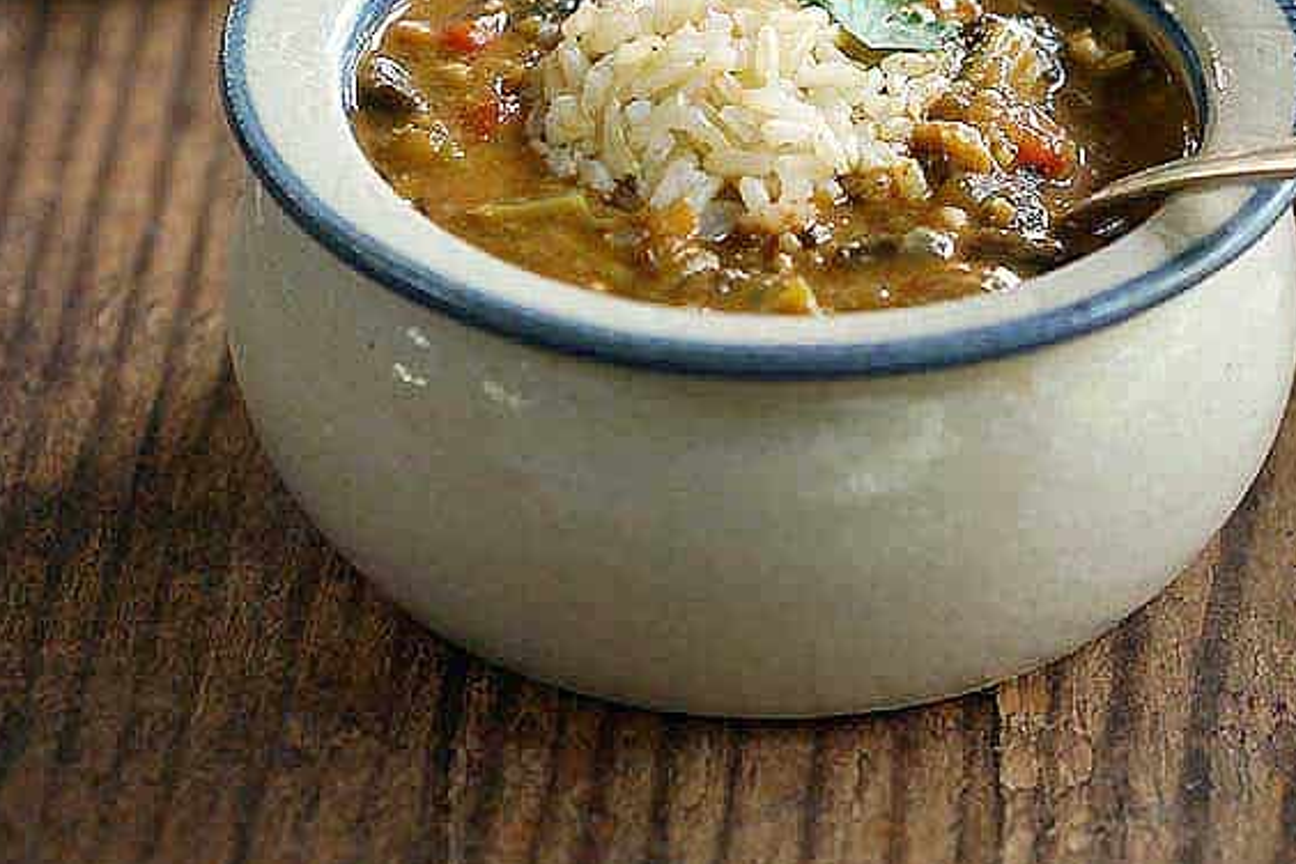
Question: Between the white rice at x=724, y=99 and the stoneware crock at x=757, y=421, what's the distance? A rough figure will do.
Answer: 0.05 meters

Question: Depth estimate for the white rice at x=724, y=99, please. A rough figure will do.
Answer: 0.54 meters

